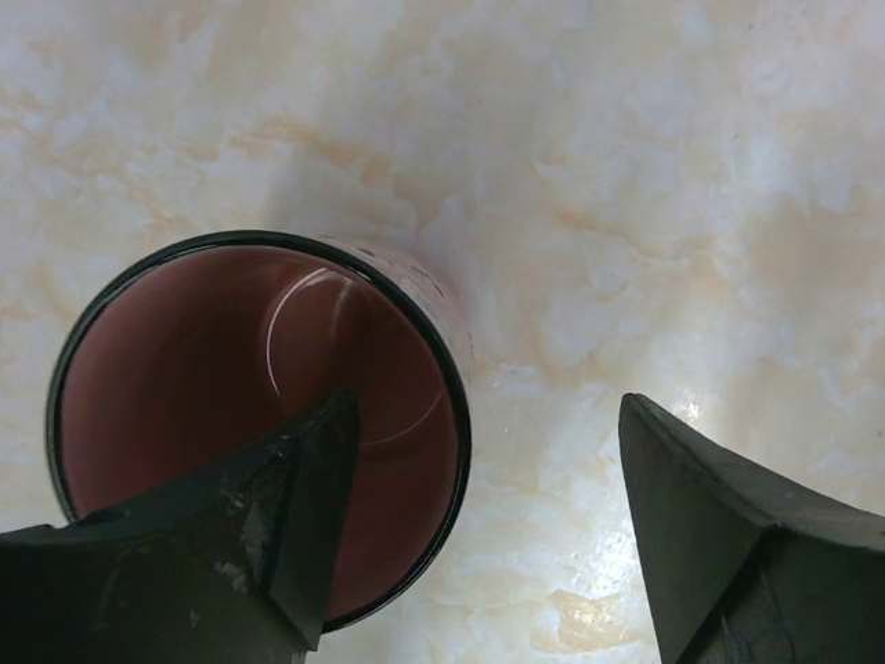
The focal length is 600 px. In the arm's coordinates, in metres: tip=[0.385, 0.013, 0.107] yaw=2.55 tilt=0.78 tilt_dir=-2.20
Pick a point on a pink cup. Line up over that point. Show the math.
Pink cup: pixel (206, 360)
Where the gripper would land: (475, 361)
Error right in the picture ≈ -0.082 m
Error up in the picture ≈ 0.007 m
Picture right, in the arm's axes = (cos(yaw), sin(yaw)) = (cos(2.55), sin(2.55)) = (-0.830, 0.558)
Picture up, in the arm's axes = (-sin(yaw), cos(yaw)) = (-0.558, -0.830)
Move = error right × picture right + error up × picture up = -0.082 × (-0.830, 0.558) + 0.007 × (-0.558, -0.830) = (0.064, -0.052) m
Goal = tip + move = (0.385, 0.013) + (0.064, -0.052) = (0.449, -0.039) m
Length of the move = √(0.064² + (-0.052)²) = 0.082 m
Already lined up (within 0.02 m)? 0.082 ≥ 0.02, so no
